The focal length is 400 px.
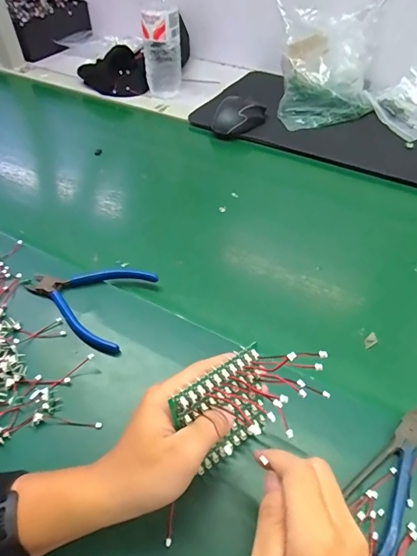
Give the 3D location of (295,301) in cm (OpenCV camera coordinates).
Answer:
(13.7, 3.7, 62.4)

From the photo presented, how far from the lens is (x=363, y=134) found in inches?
28.52

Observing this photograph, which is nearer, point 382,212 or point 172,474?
point 172,474

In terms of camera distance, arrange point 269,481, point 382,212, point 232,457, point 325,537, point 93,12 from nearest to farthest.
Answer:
point 325,537
point 269,481
point 232,457
point 382,212
point 93,12

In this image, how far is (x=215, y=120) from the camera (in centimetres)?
71.0

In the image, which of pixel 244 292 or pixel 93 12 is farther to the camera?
pixel 93 12

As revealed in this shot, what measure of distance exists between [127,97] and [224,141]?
10.98 inches

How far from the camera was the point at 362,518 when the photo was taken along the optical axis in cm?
30.2

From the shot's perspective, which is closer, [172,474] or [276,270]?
[172,474]

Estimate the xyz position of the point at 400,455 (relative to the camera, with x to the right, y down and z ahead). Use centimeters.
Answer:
(15.7, 14.6, 32.7)

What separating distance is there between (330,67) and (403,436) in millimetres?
654

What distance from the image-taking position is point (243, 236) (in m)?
0.609

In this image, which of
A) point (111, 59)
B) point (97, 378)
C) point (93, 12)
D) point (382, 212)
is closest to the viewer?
point (97, 378)

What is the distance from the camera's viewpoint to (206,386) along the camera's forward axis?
0.282 metres

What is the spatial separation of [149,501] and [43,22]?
1115mm

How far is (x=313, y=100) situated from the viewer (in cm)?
73.8

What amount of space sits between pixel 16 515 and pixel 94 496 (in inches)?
1.97

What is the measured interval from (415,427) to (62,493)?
11.20 inches

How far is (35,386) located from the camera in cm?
38.1

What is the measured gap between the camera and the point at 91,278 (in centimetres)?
46.0

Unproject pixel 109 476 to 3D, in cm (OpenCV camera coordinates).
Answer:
(-6.6, 13.2, 26.5)

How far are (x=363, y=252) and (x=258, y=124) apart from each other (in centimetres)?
31.8

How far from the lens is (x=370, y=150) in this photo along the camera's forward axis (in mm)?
685
